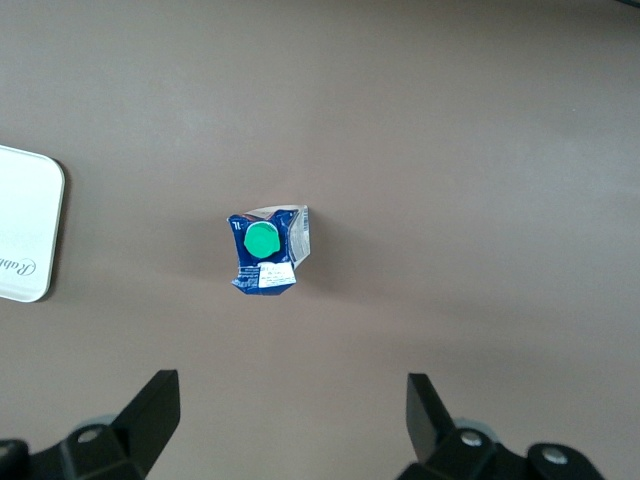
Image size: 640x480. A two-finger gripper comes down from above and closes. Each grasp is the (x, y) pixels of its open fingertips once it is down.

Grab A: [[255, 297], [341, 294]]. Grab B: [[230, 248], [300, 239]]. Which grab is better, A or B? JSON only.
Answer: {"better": "B", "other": "slips"}

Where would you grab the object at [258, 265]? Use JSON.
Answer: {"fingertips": [[230, 255], [304, 249]]}

